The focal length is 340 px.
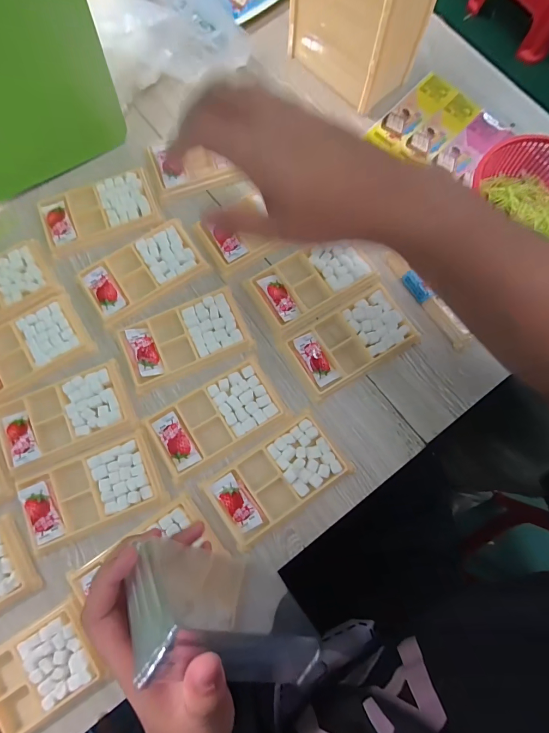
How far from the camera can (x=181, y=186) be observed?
0.42 meters

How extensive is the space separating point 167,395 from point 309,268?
214mm

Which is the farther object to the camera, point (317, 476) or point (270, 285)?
point (270, 285)

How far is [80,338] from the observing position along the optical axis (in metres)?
0.36

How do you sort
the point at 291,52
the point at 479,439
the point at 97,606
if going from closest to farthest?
1. the point at 97,606
2. the point at 291,52
3. the point at 479,439

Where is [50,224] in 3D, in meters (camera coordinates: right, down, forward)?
(-0.263, -0.163, 0.391)

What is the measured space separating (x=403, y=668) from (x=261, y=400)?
0.25m

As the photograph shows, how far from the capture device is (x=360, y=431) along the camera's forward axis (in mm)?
354

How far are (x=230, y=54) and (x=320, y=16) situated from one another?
113mm

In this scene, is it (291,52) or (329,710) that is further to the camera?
(291,52)

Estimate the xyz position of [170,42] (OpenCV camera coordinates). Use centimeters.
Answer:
(-12.9, -39.0, 44.1)

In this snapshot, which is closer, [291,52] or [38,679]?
[38,679]

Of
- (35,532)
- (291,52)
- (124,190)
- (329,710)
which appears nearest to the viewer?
(329,710)

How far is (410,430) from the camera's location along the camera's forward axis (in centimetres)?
35.6

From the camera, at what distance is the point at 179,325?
0.37 m

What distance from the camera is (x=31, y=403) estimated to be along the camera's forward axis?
333mm

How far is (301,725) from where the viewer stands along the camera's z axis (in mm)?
250

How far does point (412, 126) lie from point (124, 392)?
491 mm

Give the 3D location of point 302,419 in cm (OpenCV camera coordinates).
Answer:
(2.7, 5.7, 34.3)

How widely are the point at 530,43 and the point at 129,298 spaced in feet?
7.30

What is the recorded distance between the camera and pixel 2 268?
1.225 ft

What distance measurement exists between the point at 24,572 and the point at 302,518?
277 mm

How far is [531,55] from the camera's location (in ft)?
5.48
